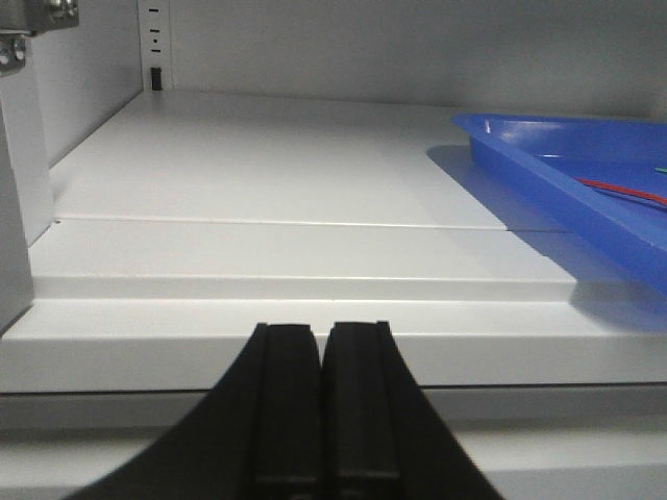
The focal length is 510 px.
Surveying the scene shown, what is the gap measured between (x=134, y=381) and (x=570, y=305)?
0.572ft

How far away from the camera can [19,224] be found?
0.185 meters

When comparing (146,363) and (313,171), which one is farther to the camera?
(313,171)

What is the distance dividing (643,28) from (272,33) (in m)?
0.426

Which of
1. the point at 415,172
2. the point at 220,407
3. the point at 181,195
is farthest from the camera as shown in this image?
the point at 415,172

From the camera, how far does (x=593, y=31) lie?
1.921ft

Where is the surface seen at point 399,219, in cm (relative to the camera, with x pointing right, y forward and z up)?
(4.2, 27.2, 0.4)

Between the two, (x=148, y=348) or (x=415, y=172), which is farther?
(x=415, y=172)

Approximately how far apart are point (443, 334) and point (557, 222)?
0.391 ft

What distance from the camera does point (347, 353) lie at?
0.100m

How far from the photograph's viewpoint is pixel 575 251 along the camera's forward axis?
249 mm

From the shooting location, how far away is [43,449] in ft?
0.639

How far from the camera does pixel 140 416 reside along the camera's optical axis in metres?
0.189

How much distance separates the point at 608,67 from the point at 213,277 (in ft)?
1.938

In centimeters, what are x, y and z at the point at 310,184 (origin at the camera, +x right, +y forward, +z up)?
(-0.6, 31.4, 2.6)

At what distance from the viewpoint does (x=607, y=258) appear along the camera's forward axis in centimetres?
24.1

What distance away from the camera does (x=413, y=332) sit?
190 millimetres

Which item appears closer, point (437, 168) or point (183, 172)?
point (183, 172)

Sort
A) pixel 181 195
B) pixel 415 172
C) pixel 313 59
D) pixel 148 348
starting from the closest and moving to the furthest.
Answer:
1. pixel 148 348
2. pixel 181 195
3. pixel 415 172
4. pixel 313 59

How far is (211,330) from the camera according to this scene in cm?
18.4

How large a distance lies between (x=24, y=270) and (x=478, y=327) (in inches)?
6.68

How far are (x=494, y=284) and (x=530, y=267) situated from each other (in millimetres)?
28

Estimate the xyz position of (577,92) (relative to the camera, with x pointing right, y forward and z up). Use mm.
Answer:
(306, 612, 161)
